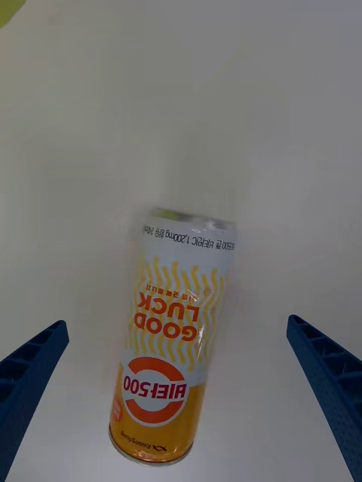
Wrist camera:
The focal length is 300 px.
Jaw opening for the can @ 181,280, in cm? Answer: 4.9 cm
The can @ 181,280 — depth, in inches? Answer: 5.8 in
